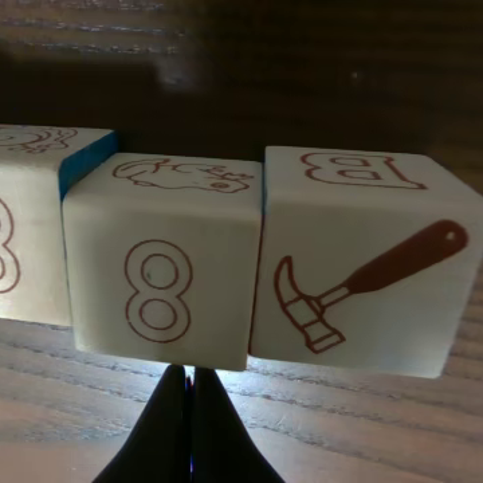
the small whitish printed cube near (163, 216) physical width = 0.029 m.
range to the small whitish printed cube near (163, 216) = 0.062 m.
